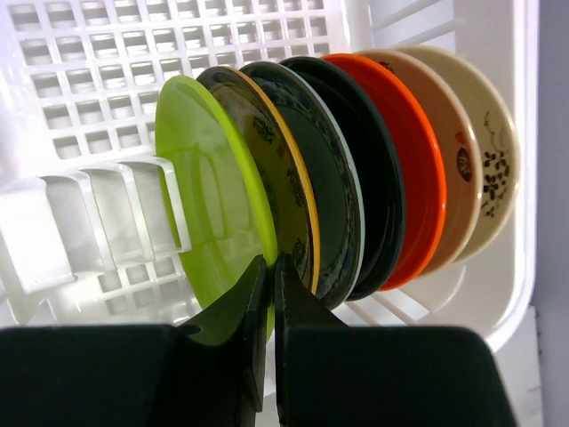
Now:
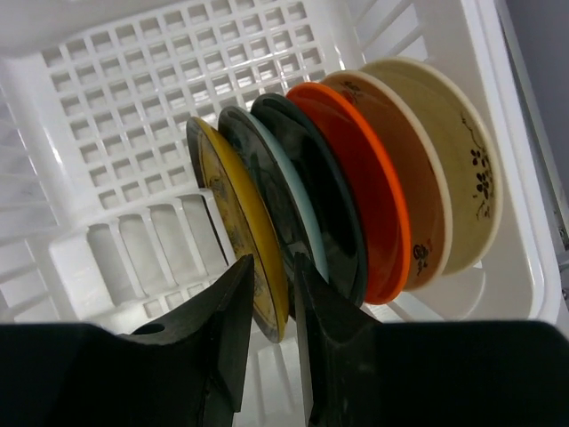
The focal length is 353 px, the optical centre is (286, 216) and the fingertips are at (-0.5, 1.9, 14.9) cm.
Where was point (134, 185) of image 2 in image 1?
[103, 135]
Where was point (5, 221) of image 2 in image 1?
out of view
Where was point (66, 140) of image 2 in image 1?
[13, 63]
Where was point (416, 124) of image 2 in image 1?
[463, 114]
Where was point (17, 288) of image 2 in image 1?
out of view
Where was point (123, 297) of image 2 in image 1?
[76, 267]
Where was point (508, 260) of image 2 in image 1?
[496, 260]
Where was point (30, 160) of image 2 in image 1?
out of view
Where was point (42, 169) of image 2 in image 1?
out of view
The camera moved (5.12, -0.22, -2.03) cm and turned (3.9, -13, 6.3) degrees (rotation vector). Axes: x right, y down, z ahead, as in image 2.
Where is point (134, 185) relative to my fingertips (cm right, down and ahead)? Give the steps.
Match in image 1: (103, 135)
Lens distortion: small
Corrected for the turn = (103, 135) rotated by (-3.9, 13, -6.3) degrees = (191, 180)
Disparity in x = 191 − 134 = 57 px
Pixels from centre = 191 − 286 = -95 px
Depth = (focal length × move right − pixels from centre × move ahead) ÷ disparity = (353 × 5.12 − (-95) × (-2.03)) ÷ 57 = (1807.36 − 192.85) ÷ 57 = 1614.51 ÷ 57 = 28.3 cm
Right of the camera = (x − centre x) × depth ÷ focal length = (134 − 286) × 28.3 ÷ 353 = -12.2 cm
Down from the camera = (y − centre y) × depth ÷ focal length = (185 − 216) × 28.3 ÷ 353 = -2.5 cm
Offset = (right, down, depth) − fingertips = (-12.2, -2.5, 28.3) − (-0.5, 1.9, 14.9) = (-11.7, -4.4, 13.4) cm
Between the fingers? no
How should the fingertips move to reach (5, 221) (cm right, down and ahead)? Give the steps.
Match in image 1: out of view, so can't triangulate
Depth by eye ≈ 21.2 cm
Right of the camera ≈ -17.1 cm
Down from the camera ≈ 0.4 cm
Offset = (right, down, depth) − fingertips = (-17.1, 0.4, 21.2) − (-0.5, 1.9, 14.9) = (-16.6, -1.5, 6.3) cm
Between the fingers? no
